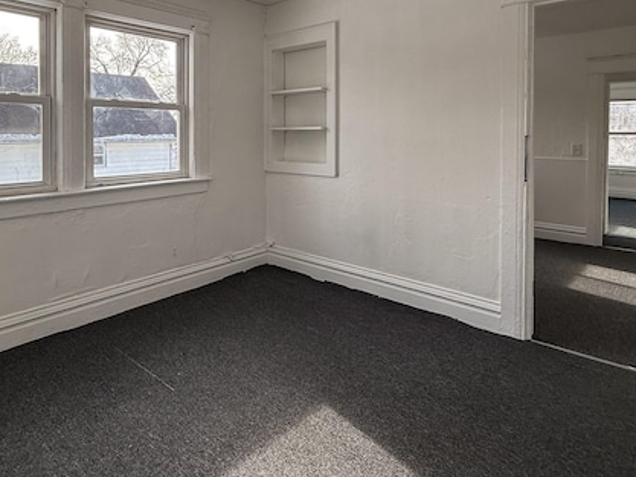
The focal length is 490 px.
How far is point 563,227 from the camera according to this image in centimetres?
657

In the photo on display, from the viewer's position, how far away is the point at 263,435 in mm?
2242

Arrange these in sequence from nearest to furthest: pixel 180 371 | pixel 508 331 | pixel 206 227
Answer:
pixel 180 371 → pixel 508 331 → pixel 206 227

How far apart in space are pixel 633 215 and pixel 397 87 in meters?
6.56

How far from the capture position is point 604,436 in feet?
7.73

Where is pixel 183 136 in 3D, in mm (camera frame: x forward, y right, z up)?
(4139, -1160, 878)

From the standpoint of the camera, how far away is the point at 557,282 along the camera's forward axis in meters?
4.80

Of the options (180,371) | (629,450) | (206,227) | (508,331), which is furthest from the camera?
(206,227)

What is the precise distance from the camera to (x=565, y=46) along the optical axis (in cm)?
636

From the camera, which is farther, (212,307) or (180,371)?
(212,307)

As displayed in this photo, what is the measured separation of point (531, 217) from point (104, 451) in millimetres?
2907

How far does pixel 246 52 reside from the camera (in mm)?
4537

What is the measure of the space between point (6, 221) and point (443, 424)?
277cm

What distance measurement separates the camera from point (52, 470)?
75.0 inches

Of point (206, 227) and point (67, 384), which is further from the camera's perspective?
point (206, 227)

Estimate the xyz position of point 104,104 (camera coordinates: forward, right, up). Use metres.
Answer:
(3.47, -1.57, 0.98)

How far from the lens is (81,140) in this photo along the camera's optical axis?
10.8ft

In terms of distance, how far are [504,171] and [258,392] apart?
214 cm

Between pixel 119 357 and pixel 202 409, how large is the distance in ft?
2.73

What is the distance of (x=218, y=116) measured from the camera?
436cm

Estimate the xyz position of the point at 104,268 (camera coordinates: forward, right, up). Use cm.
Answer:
(354, -159, -23)

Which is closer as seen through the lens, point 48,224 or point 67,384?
point 67,384

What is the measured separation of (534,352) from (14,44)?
12.5ft
